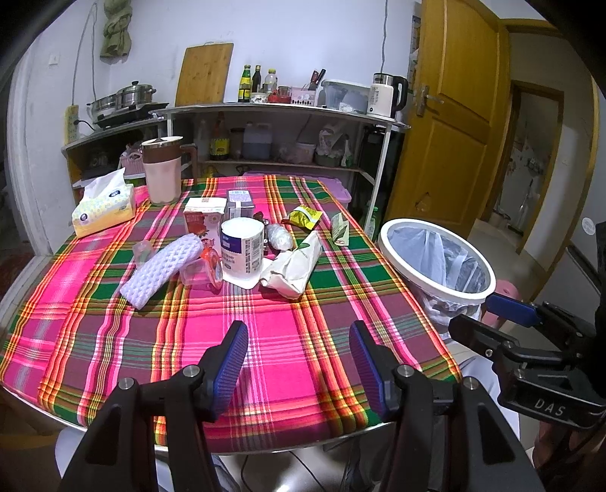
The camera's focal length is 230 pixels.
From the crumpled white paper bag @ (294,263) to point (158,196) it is 357 millimeters.
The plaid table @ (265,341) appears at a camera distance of 207 millimeters.
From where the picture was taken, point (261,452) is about 128 millimeters away.
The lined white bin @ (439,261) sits 462 millimeters from the camera.
